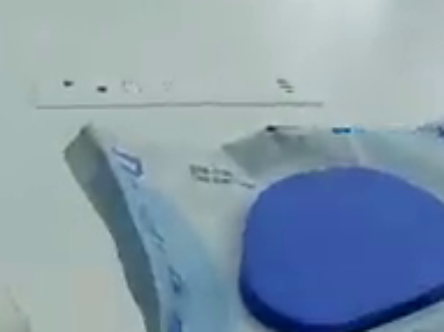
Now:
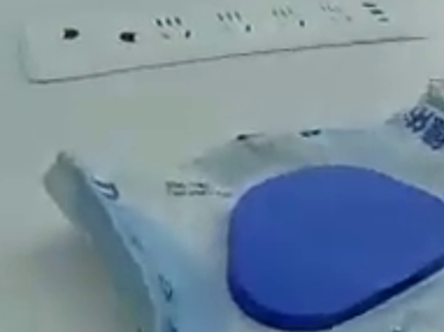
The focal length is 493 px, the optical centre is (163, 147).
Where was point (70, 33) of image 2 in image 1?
[70, 83]
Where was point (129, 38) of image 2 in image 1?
[106, 90]
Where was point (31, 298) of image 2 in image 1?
[19, 201]
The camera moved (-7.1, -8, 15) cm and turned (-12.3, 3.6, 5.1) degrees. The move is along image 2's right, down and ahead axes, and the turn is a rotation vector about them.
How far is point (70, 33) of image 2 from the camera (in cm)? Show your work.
Same point in image 1: (70, 83)
Lens distortion: small
Corrected for the turn = (70, 83) rotated by (12.3, -3.6, -5.1) degrees = (21, -20)
Disparity in y = -20 - 33 = -53 px
Pixels from centre = -20 - 147 = -167 px
Depth = (focal length * move down - pixels from centre * move ahead) / disparity = (493 * (-8) - (-167) * 15) / (-53) = (-3944 - (-2505)) / (-53) = -1439 / (-53) = 27.2 cm
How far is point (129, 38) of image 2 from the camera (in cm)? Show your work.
Same point in image 1: (106, 90)
Lens distortion: small
Corrected for the turn = (106, 90) rotated by (12.3, -3.6, -5.1) degrees = (61, -16)
Disparity in x = 61 - 129 = -68 px
Pixels from centre = 61 - 163 = -102 px
Depth = (focal length * move right - pixels from centre * move ahead) / disparity = (493 * (-7.1) - (-102) * 15) / (-68) = (-3500.3 - (-1530)) / (-68) = -1970.3 / (-68) = 29.0 cm
